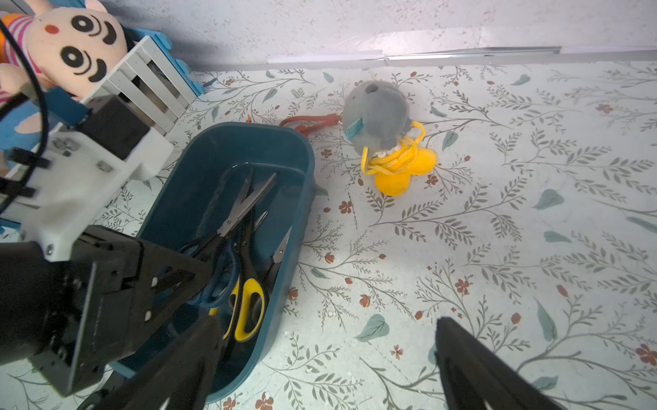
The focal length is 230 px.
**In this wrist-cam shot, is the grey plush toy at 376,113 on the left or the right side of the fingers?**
right

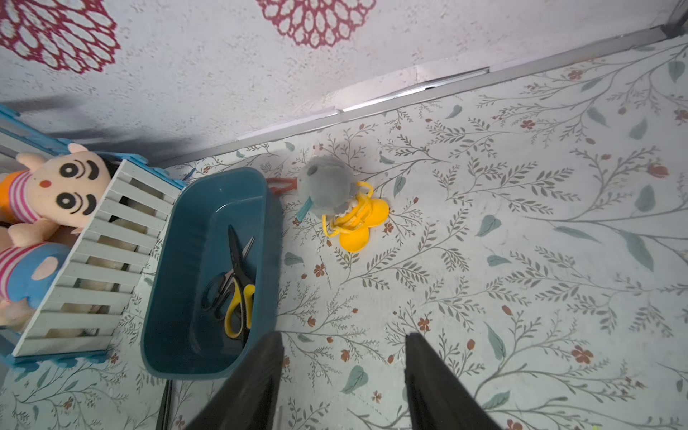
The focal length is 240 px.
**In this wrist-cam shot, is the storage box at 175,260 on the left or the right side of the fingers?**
left

